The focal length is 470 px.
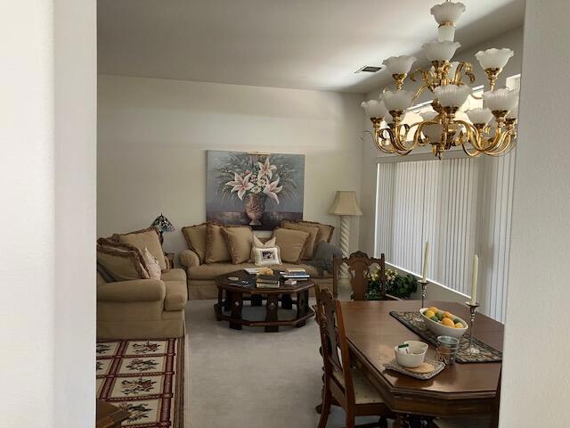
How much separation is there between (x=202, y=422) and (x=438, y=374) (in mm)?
1638

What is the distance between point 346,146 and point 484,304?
3.60 meters

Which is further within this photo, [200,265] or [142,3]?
[200,265]

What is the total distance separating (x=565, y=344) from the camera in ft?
3.02

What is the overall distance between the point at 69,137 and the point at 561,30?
1.01 meters

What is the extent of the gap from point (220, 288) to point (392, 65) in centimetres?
321

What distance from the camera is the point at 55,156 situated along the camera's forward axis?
869 millimetres

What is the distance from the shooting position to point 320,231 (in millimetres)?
6922

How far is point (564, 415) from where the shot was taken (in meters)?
0.91

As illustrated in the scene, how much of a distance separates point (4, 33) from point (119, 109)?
606cm

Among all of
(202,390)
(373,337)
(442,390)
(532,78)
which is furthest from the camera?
(202,390)

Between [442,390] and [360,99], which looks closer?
[442,390]

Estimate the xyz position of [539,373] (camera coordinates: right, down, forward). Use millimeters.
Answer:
(526, 329, 979)

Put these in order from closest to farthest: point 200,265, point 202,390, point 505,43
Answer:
point 202,390 → point 505,43 → point 200,265

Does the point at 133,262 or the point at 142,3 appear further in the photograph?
the point at 133,262

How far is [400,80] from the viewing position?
2.92 metres

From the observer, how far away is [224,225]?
267 inches

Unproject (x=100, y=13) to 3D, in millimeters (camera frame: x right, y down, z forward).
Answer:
(-1544, -1671, 3955)

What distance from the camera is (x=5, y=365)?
85 cm

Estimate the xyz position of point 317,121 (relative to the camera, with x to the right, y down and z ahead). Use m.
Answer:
(0.50, -1.41, 7.23)

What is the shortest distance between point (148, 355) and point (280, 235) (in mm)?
3003

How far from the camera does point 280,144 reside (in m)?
7.09

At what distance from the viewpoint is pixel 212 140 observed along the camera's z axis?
6844 mm
